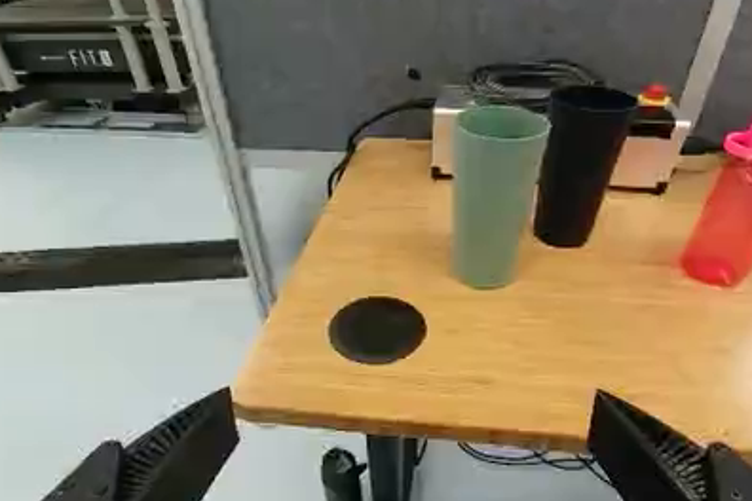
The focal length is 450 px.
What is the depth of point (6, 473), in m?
1.054
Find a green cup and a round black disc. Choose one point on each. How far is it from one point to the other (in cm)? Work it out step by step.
Green cup: at (487, 204), depth ≈ 42.0 cm
Round black disc: at (373, 331), depth ≈ 44.1 cm
Offset across the image ≈ 16.1 cm
Depth offset = 44.1 - 42.0 = 2.1 cm
Total distance = √(offset across the image² + depth offset²) = √(16.1² + 2.1²) = 16.2 cm
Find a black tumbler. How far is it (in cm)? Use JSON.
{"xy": [589, 116], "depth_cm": 44.7}
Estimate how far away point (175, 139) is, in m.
2.657
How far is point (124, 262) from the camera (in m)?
1.705
